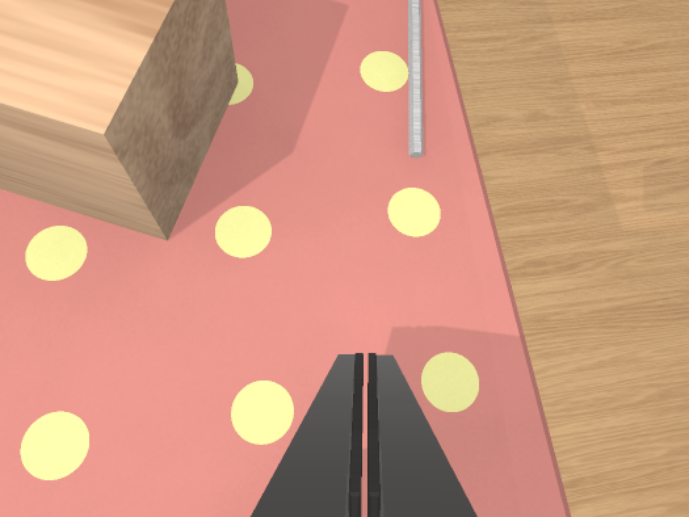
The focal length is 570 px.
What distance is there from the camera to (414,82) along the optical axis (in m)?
0.152

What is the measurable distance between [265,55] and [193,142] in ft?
0.126

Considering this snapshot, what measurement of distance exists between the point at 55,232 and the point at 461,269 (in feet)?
0.314

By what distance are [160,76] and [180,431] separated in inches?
2.82

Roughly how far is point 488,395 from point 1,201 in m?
0.121

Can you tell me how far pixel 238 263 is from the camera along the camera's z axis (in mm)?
135

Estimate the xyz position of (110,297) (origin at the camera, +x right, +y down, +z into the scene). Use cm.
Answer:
(-5.3, 0.9, 13.0)

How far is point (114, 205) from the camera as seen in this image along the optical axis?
12.3cm

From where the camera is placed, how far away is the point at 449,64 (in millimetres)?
159

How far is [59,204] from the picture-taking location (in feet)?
0.439

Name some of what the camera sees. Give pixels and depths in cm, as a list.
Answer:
- cube [84, 70]: 9.5 cm
- hex key [412, 28]: 15.8 cm

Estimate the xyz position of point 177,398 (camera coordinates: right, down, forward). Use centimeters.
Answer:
(-3.6, 3.0, 12.4)

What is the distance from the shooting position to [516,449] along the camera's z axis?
12.6cm

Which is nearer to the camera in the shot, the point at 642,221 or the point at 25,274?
the point at 25,274

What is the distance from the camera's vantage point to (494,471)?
12.4cm

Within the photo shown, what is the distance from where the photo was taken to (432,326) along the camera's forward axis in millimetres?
134
